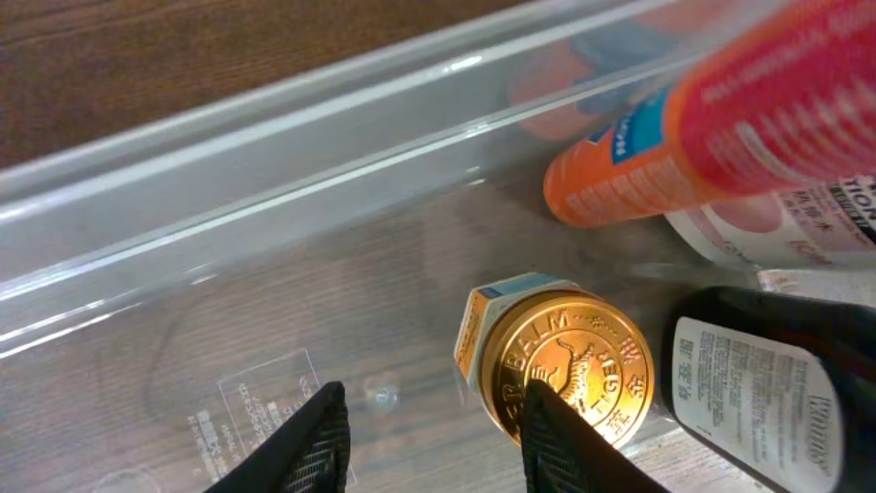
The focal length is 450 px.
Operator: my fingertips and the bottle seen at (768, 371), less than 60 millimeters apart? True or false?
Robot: false
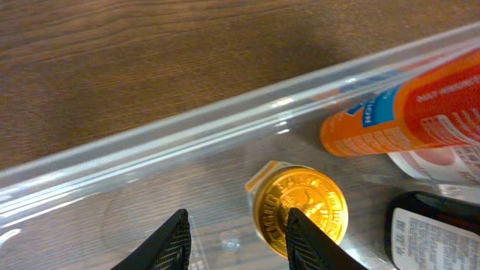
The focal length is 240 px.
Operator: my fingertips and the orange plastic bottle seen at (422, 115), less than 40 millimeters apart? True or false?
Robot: false
